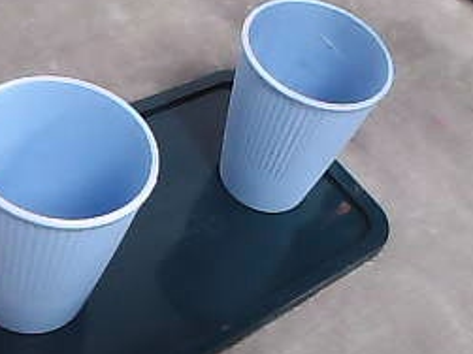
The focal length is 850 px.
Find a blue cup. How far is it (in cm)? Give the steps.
Pixel: (57, 155)
Endpoints: (50, 77), (73, 315)
Apparent size = sqrt((73 - 50)^2 + (315 - 77)^2) = 239 px
Physical size: about 11.6 cm
Distance from the camera = focal length * physical size / apparent size = 850 * 11.6 / 239 = 41.3 cm
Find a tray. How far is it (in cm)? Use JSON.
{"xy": [204, 268], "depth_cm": 47.1}
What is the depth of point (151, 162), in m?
0.365
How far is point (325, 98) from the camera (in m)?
0.501
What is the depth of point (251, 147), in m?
0.470
